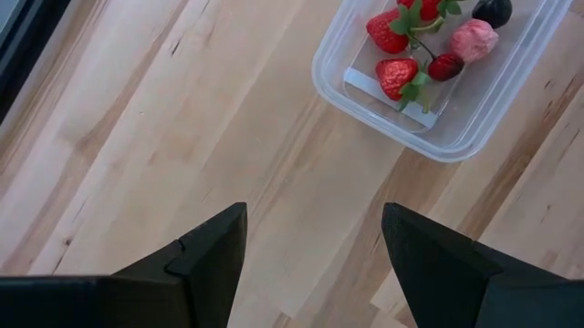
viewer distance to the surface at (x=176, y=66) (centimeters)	26
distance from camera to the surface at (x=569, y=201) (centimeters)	23
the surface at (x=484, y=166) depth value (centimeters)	24
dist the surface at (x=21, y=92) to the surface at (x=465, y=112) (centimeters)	39
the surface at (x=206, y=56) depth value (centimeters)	25
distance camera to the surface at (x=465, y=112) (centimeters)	24
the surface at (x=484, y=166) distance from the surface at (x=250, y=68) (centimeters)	21
